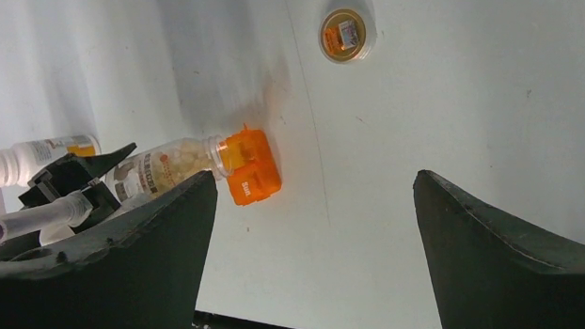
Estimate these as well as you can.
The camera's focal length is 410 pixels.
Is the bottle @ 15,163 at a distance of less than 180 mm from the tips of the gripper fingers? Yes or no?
no
